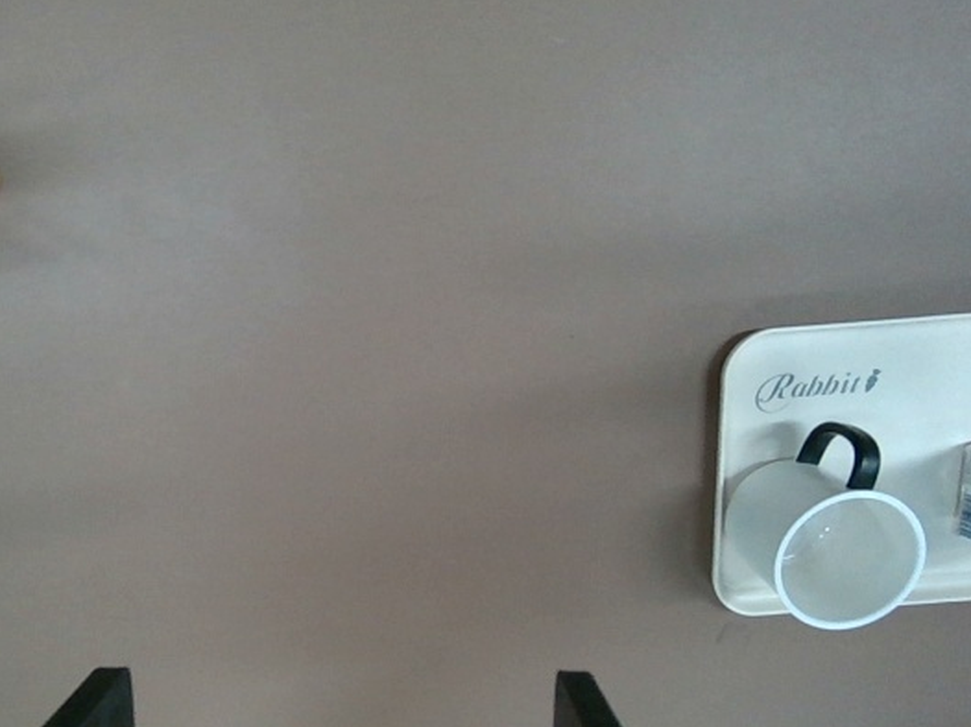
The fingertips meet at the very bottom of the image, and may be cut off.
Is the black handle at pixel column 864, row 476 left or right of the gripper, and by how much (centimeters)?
31.0 right
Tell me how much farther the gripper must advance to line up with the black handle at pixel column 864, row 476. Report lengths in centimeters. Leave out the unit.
28.6
